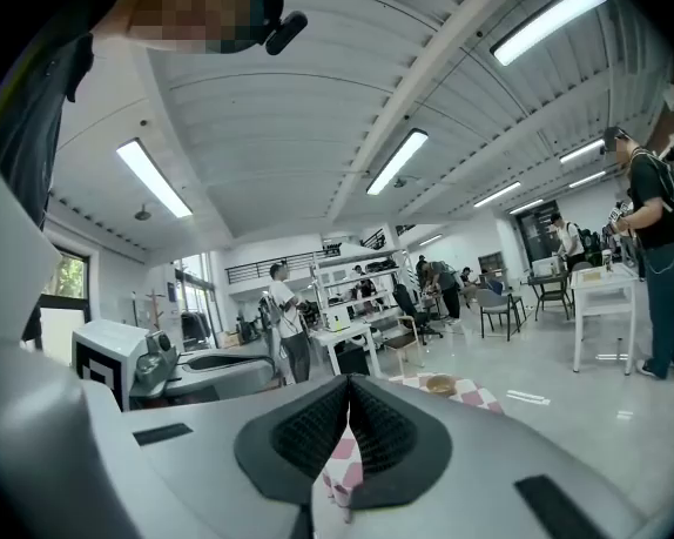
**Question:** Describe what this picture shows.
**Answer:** A wide-angle view past a gripper shows a bright indoor workspace where several people stand among furniture and equipment.

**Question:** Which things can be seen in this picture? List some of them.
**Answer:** People, tables, chairs, shelves, ceiling lights, gripper jaws

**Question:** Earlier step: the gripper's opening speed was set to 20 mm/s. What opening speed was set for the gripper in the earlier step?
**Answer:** The gripper's opening speed was set to 20 mm/s.

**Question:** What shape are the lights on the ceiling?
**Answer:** The ceiling lights are long, narrow rectangles.

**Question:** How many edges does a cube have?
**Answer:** A cube has twelve edges.

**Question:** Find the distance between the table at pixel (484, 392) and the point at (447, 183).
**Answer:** 11.4 feet

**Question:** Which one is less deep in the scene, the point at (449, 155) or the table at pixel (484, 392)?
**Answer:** The table at pixel (484, 392)

